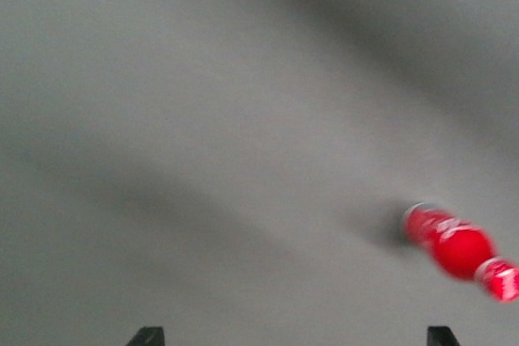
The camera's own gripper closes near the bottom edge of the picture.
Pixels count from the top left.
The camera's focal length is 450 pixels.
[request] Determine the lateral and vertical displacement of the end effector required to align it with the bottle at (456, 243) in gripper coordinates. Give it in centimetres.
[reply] right: 12.8 centimetres, down: 3.0 centimetres
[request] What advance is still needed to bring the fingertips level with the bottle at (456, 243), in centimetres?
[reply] 22.9 centimetres
